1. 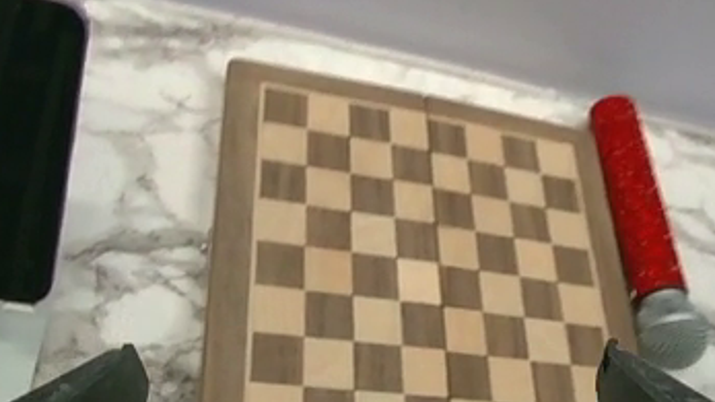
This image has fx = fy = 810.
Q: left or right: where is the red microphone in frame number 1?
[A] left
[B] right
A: [B] right
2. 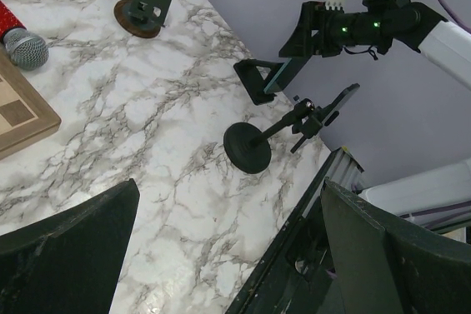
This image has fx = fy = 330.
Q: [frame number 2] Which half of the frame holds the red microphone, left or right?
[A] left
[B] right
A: [A] left
